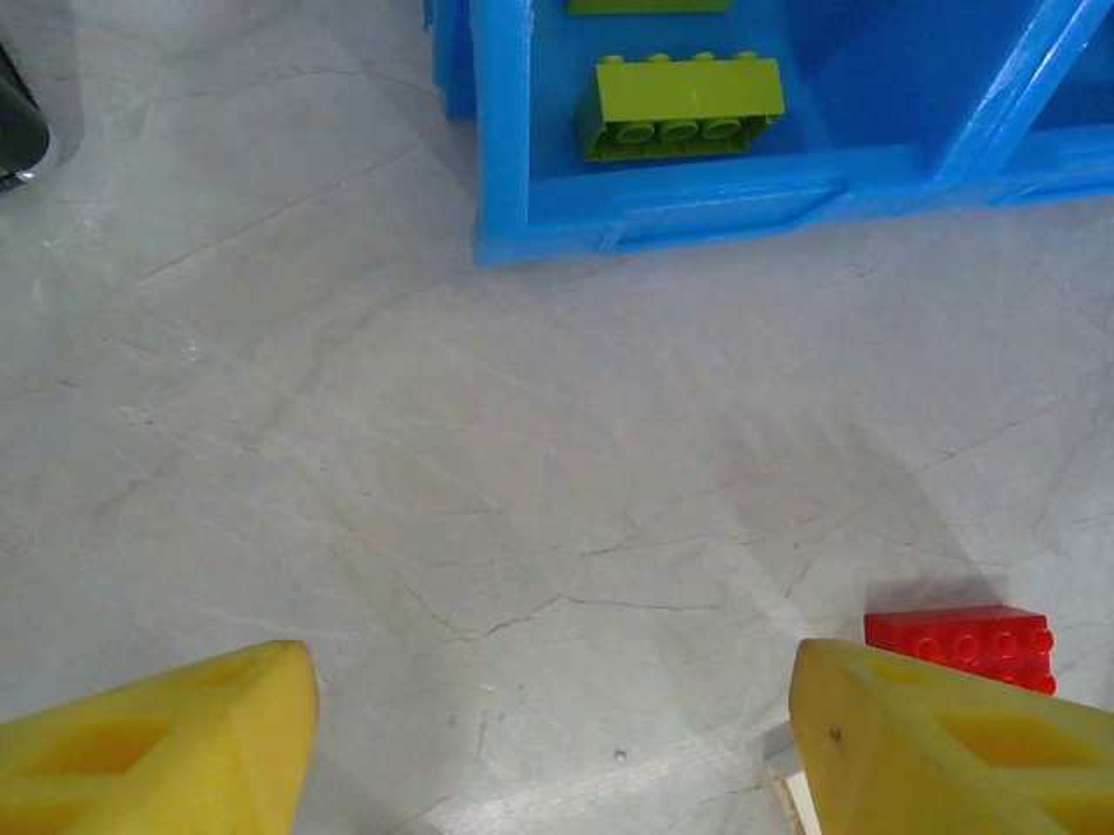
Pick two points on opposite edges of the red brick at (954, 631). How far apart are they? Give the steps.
True size ≈ 6.3 cm
Edges: (877, 612), (1051, 656)
Size in pixels = √((1051 − 877)² + (656 − 612)²) = 179 px
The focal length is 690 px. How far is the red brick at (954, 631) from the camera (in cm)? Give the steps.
Depth = focal length × true size / size in pixels = 690 × 6.3 / 179 = 24.3 cm
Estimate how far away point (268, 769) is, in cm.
7.9
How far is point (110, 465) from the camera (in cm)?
21.5
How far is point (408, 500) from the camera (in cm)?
23.2
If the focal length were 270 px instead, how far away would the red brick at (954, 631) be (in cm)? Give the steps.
Depth = focal length × true size / size in pixels = 270 × 6.3 / 179 = 9.5 cm
